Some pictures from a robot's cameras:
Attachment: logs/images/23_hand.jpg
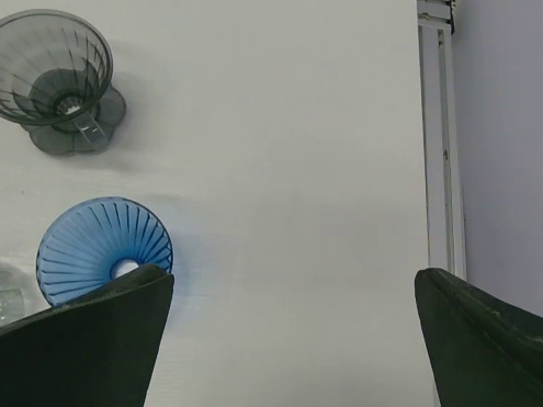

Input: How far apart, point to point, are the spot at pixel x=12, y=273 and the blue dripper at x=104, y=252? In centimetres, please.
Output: 8.5
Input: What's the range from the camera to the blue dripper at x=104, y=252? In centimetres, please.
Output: 37.5
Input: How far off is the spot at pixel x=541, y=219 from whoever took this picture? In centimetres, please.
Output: 37.4
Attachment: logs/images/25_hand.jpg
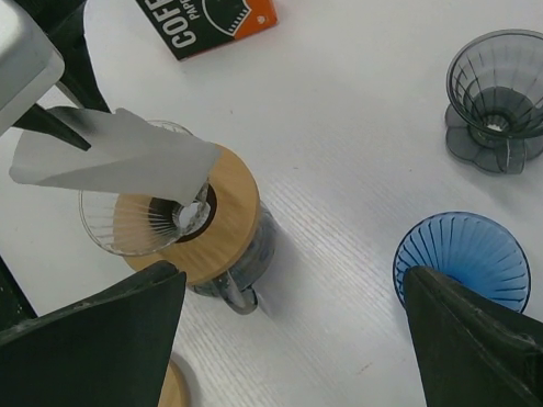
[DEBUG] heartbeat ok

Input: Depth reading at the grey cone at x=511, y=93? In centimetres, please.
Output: 38.6
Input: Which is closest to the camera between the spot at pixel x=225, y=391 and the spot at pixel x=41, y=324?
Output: spot at pixel x=41, y=324
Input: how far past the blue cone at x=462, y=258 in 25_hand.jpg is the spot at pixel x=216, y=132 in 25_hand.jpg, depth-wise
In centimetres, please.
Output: 15.0
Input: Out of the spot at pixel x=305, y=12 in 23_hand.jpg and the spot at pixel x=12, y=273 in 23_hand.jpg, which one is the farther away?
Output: spot at pixel x=305, y=12 in 23_hand.jpg
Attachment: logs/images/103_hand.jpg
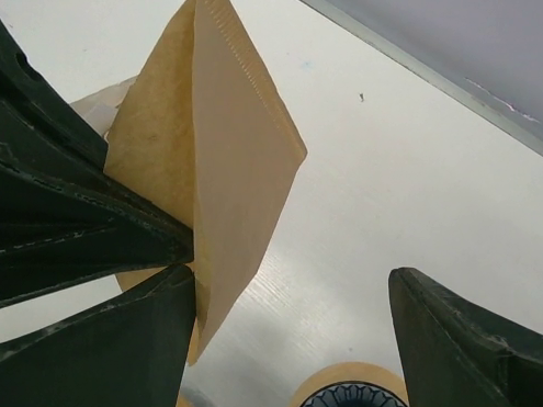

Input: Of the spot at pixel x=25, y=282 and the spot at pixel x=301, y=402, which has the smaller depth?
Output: spot at pixel x=25, y=282
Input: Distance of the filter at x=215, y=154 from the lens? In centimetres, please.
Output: 12.9
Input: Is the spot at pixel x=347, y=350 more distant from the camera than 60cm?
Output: no
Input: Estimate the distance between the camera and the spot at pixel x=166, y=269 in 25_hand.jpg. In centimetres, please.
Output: 13.4
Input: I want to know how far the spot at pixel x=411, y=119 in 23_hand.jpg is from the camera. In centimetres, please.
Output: 48.2
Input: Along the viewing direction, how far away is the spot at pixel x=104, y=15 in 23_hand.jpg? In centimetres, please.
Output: 47.0
